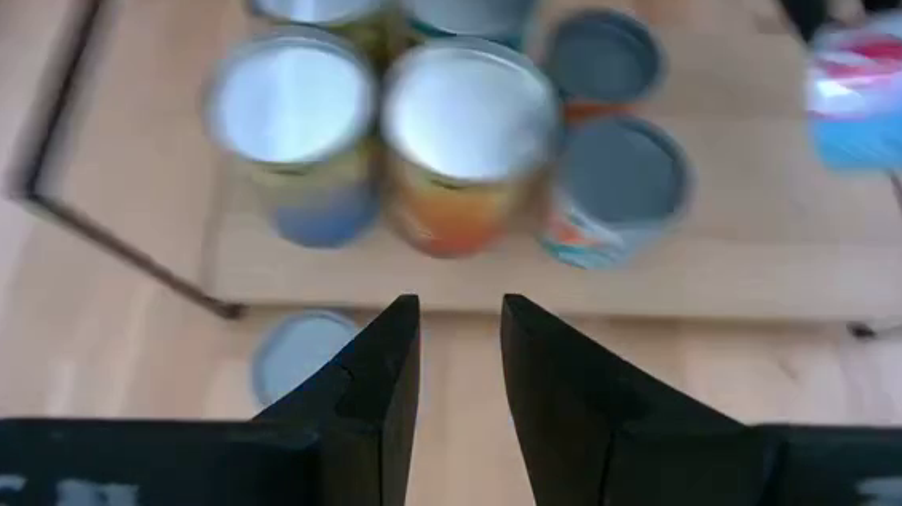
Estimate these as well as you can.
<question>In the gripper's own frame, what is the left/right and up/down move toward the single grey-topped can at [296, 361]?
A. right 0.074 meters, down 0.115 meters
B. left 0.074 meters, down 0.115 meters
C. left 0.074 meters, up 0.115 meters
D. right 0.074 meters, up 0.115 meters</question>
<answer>B. left 0.074 meters, down 0.115 meters</answer>
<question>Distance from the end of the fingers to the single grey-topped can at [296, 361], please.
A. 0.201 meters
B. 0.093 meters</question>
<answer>A. 0.201 meters</answer>
